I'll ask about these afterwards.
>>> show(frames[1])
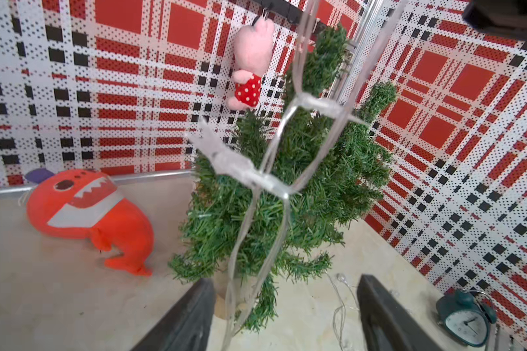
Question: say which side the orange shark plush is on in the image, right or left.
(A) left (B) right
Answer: A

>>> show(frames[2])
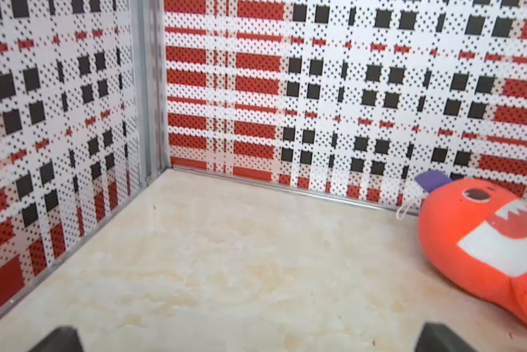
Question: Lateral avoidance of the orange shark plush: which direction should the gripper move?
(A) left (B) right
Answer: A

